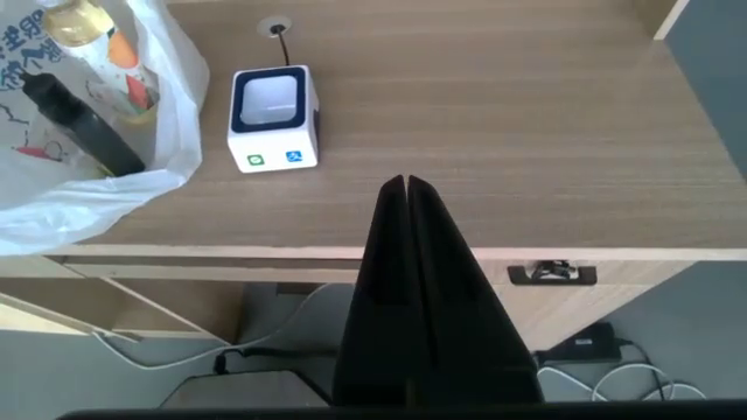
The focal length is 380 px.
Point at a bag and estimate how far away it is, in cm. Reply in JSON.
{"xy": [63, 203], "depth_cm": 36.3}
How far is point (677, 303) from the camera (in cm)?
107.6
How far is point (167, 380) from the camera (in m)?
1.028
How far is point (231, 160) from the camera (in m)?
0.485
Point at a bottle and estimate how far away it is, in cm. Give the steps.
Location: (63, 109)
Edges: (69, 137), (92, 111)
Apparent size = sqrt((92 - 69)**2 + (137 - 111)**2) = 35 px
Actual size ~ 3.7 cm
Distance = focal length * actual size / apparent size = 380 * 3.7 / 35 = 40.2 cm
